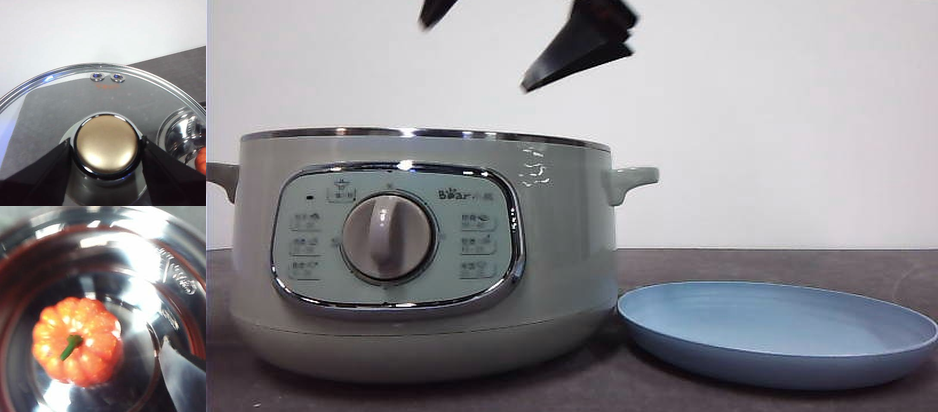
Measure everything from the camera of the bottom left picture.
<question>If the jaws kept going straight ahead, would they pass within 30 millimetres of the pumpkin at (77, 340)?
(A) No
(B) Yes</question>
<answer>A</answer>
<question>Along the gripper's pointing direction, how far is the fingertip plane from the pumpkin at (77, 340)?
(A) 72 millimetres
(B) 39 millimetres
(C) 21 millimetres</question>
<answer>A</answer>
